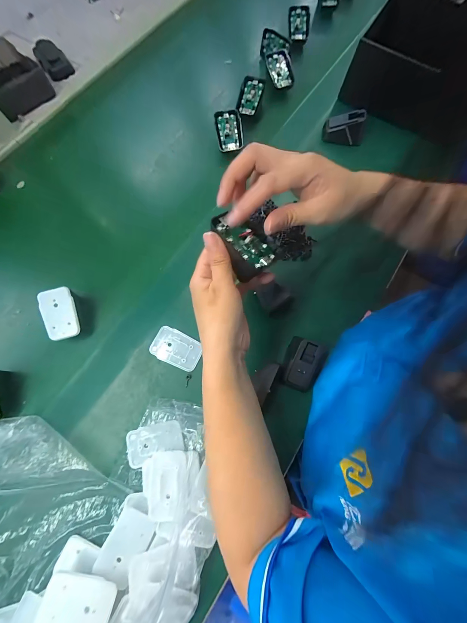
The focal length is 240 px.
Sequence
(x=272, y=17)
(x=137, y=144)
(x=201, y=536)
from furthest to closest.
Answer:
(x=272, y=17) → (x=137, y=144) → (x=201, y=536)

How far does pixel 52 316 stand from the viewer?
1.093ft

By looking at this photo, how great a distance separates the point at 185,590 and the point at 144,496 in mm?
98

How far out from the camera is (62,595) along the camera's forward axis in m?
0.245

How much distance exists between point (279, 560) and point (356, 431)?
0.112 metres

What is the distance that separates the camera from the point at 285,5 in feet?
2.770

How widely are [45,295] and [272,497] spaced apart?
36.4 centimetres

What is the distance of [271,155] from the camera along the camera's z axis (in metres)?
0.210

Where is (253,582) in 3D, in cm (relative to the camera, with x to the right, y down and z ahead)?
(1.6, 21.1, 19.1)

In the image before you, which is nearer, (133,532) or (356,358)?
(356,358)

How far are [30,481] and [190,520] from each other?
7.58 inches

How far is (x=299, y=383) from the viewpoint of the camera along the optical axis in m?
0.311

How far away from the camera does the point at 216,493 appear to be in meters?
0.205

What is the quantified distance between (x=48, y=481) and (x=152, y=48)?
0.869 meters

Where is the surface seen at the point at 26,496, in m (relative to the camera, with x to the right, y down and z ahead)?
(-0.239, 0.215, 0.283)

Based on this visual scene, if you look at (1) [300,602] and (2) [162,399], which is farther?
(2) [162,399]

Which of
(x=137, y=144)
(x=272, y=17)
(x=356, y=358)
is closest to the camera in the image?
(x=356, y=358)

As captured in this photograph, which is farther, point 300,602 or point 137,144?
point 137,144

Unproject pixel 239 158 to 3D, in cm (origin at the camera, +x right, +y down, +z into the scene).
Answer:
(0.5, -13.1, 20.9)

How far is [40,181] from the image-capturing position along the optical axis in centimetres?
59.6

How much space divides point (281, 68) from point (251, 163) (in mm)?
463

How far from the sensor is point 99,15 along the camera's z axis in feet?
1.897

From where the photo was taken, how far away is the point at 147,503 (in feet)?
0.931
